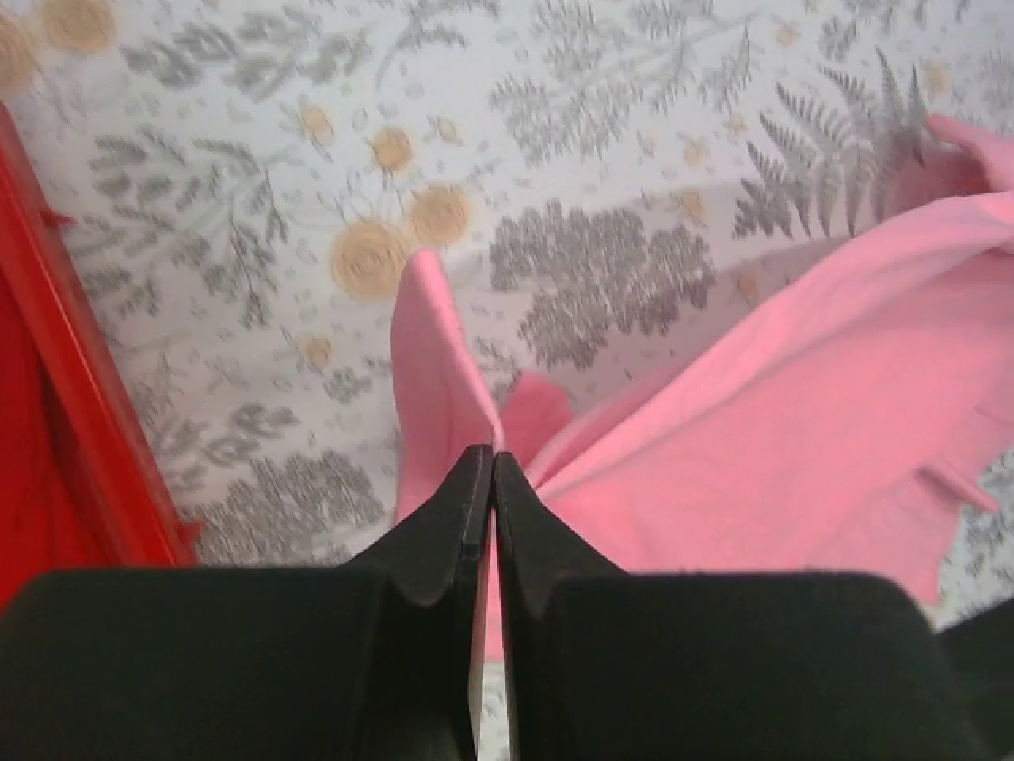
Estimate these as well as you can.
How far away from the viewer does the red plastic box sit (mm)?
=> 221 mm.
